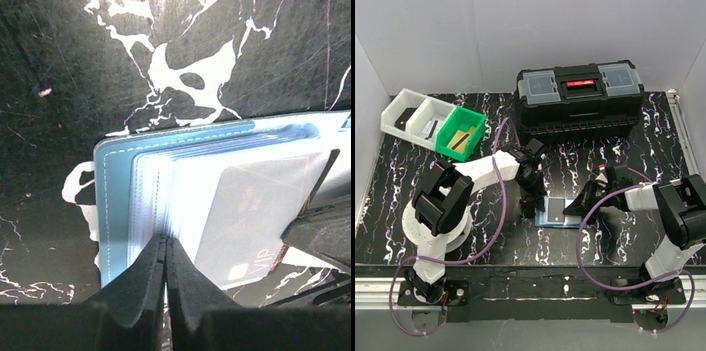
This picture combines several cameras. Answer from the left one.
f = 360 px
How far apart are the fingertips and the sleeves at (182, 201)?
~0.025 metres
